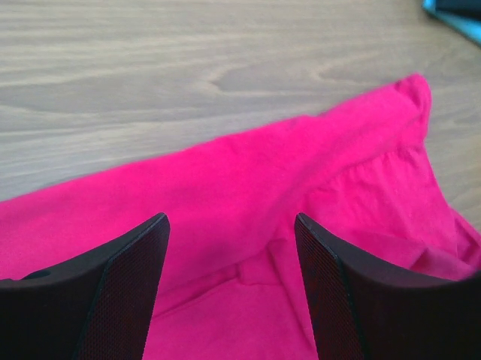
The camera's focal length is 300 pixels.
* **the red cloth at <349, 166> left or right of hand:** right
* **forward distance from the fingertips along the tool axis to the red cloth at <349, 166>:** 10.1 cm
